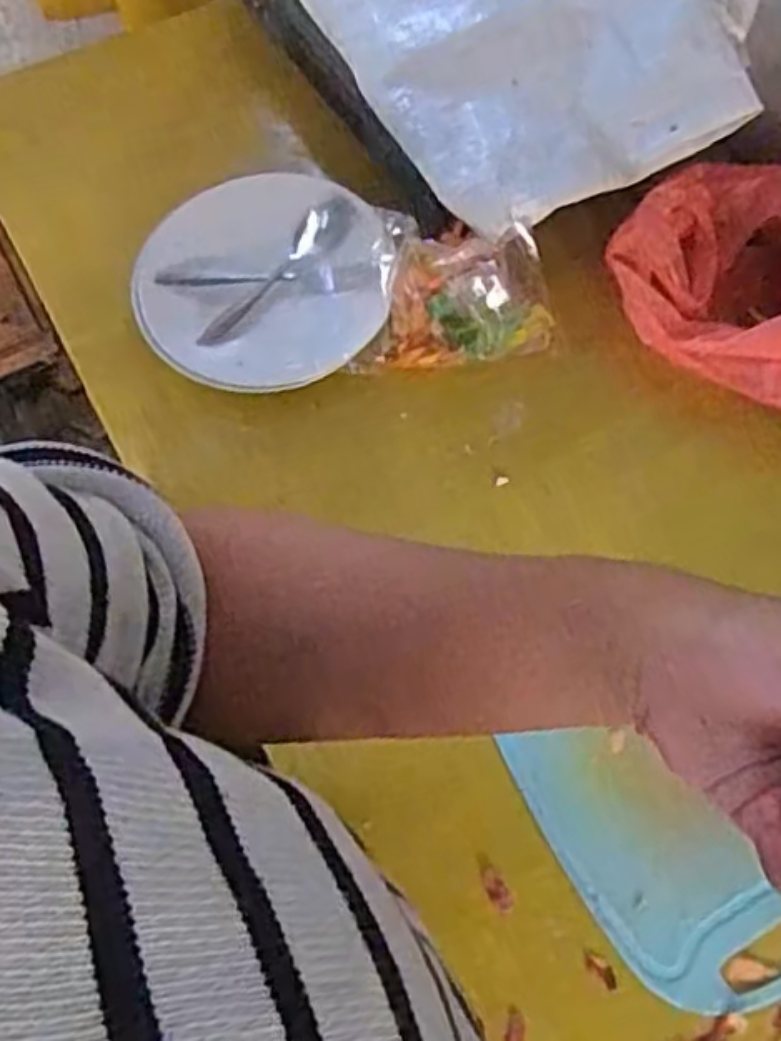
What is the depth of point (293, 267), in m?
0.750
